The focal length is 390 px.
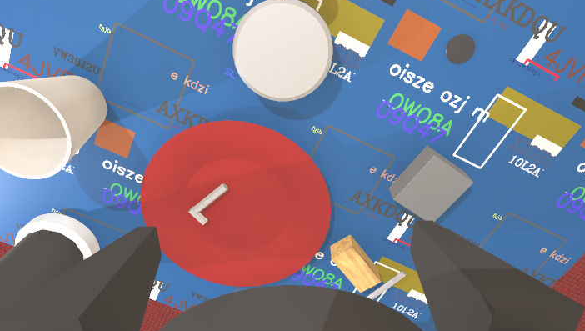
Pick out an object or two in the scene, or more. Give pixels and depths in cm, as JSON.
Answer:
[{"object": "cup", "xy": [33, 125], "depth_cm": 36.2}, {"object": "coin", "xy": [460, 48], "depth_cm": 35.3}, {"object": "block", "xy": [429, 185], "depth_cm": 38.2}, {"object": "plate", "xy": [248, 216], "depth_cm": 43.0}, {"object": "can", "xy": [282, 49], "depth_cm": 32.6}, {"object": "hex key", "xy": [207, 203], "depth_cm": 41.5}]

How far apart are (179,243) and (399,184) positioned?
0.818ft

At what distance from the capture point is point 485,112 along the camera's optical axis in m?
0.378

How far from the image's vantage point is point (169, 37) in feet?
1.176

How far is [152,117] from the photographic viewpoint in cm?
39.1

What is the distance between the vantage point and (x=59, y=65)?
37.2 cm

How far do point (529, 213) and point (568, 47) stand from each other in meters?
0.171

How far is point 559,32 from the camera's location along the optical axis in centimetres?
34.7

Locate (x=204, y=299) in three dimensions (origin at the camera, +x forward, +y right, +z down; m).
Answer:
(0.486, -0.111, 0.168)

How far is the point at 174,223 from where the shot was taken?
1.412 feet

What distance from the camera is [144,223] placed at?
0.443m

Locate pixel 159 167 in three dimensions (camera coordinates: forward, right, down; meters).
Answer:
(0.399, -0.137, 0.002)

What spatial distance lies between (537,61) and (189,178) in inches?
13.88

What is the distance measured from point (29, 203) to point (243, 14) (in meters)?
0.322

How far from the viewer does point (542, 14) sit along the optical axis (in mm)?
341

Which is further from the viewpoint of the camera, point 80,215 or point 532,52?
point 80,215
